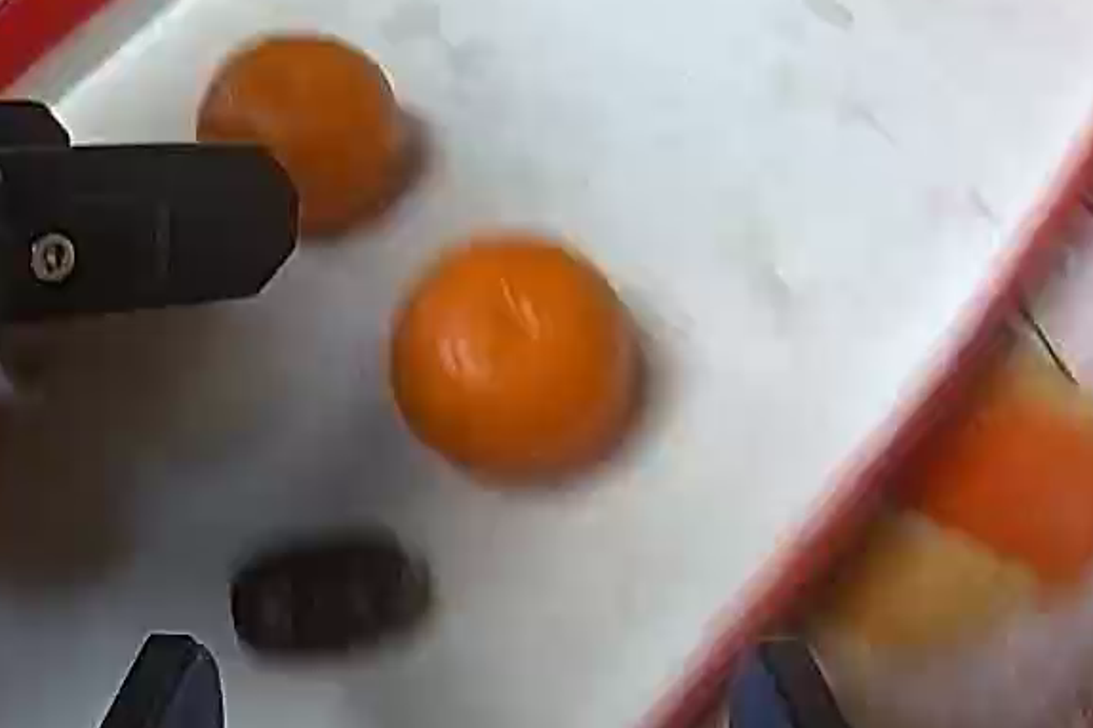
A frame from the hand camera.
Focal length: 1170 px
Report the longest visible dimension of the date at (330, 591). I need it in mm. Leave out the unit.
29
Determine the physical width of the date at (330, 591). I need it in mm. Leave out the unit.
18
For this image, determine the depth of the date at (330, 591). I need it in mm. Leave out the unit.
163
